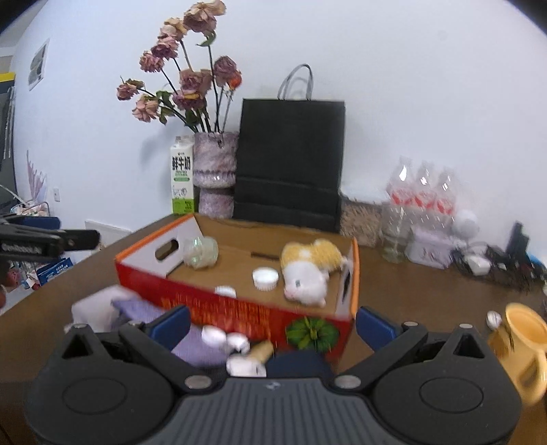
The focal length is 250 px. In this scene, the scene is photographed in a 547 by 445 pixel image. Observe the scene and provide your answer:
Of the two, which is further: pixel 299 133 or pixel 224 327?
pixel 299 133

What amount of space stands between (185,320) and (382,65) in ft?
2.29

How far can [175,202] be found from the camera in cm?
72.2

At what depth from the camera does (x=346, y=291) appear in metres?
0.33

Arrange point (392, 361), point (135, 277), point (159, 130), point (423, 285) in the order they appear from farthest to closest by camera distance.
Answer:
point (159, 130), point (423, 285), point (135, 277), point (392, 361)

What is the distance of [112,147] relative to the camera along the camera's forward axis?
2.838 feet

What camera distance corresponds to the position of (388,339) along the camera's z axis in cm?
9.6

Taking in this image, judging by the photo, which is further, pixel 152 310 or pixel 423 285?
pixel 423 285

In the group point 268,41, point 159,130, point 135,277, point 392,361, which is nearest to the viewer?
point 392,361

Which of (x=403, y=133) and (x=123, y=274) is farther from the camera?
(x=403, y=133)

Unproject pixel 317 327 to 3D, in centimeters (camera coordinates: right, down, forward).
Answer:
(4.5, 8.4, 25.6)

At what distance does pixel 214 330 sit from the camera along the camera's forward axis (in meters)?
0.30

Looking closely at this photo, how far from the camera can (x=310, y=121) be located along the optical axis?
51.0 centimetres

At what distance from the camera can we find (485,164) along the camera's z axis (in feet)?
1.57

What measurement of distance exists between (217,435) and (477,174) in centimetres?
76.0

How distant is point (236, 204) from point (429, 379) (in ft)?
2.05

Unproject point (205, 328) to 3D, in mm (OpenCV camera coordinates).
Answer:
(-85, 101, 296)

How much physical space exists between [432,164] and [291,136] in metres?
0.36

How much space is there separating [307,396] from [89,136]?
1.35 metres

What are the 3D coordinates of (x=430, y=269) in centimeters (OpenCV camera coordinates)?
(34.9, 5.1, 49.1)

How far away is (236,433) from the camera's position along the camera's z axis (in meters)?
0.04

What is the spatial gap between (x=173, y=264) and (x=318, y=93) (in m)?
0.54

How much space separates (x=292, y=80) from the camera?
1.897ft
